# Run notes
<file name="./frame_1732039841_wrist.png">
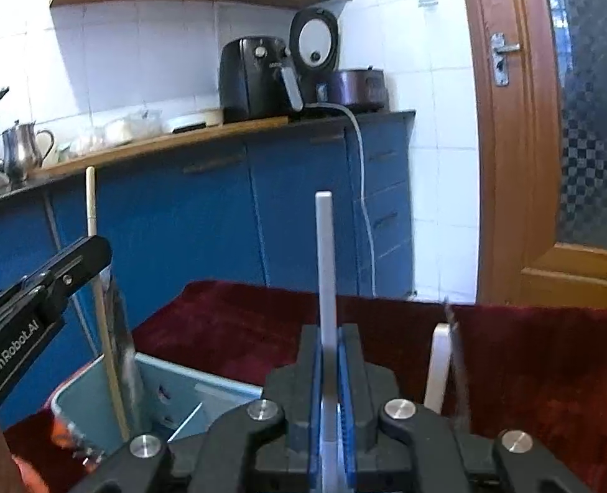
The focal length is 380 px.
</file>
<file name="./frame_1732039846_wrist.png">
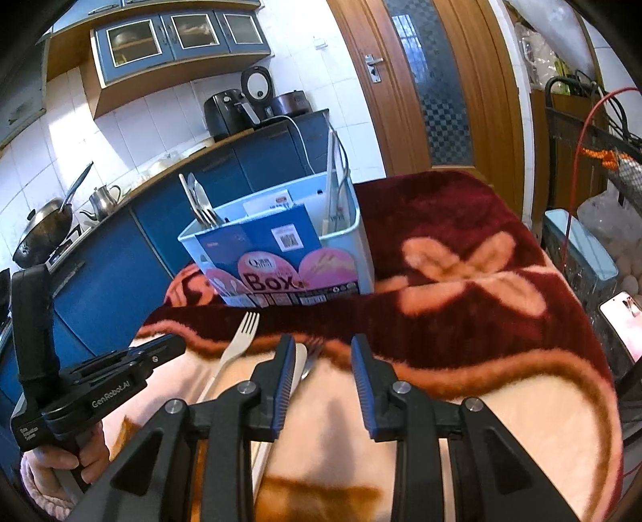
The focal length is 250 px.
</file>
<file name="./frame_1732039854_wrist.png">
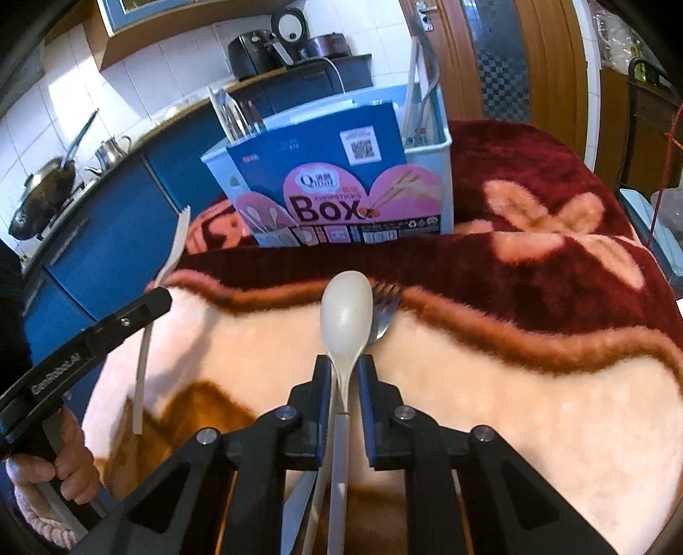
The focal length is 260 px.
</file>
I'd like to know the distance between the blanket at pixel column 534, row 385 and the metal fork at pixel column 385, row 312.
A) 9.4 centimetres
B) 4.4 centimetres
A

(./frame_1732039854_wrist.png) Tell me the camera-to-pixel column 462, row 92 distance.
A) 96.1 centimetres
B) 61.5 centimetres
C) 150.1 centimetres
A

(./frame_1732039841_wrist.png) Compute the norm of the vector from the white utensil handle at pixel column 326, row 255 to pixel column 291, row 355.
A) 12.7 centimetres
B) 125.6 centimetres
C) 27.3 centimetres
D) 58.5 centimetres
C

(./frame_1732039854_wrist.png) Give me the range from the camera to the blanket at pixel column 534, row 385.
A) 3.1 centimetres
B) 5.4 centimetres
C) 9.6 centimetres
C

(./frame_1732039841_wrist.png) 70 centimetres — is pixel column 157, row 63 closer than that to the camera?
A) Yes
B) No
B

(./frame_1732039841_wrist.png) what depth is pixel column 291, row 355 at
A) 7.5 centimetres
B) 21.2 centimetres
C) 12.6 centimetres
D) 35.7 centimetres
D

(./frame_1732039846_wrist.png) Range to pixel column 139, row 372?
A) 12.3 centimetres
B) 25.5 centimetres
A

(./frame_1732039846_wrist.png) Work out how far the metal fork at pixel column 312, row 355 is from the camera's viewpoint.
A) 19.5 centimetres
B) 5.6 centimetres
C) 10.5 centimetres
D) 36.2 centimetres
A

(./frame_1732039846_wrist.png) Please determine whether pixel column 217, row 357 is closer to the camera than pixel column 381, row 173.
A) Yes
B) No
A

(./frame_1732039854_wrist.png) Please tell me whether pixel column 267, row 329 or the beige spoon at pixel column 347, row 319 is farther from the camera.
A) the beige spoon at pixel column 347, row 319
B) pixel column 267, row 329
B

